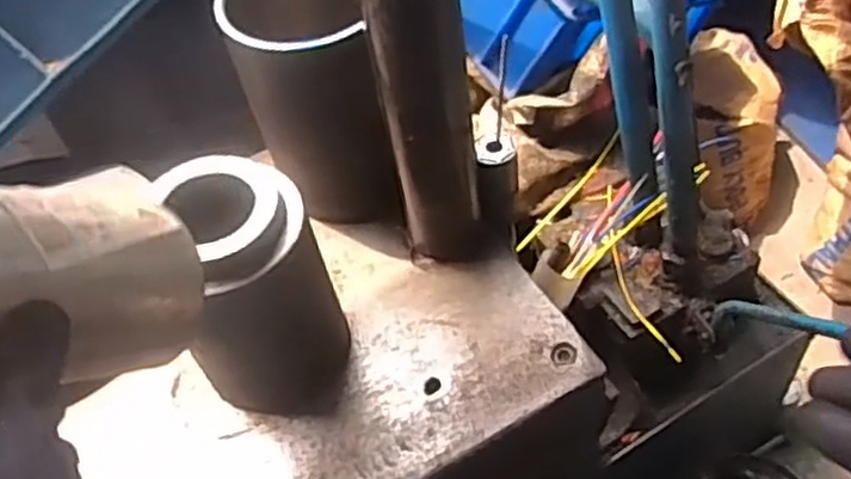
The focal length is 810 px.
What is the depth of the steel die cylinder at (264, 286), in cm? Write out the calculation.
Edges: (229, 155), (287, 418)
Physical size: about 18.8 cm
Apparent size = sqrt((287 - 229)^2 + (418 - 155)^2) = 269 px
Depth = focal length * physical size / apparent size = 810 * 18.8 / 269 = 56.6 cm
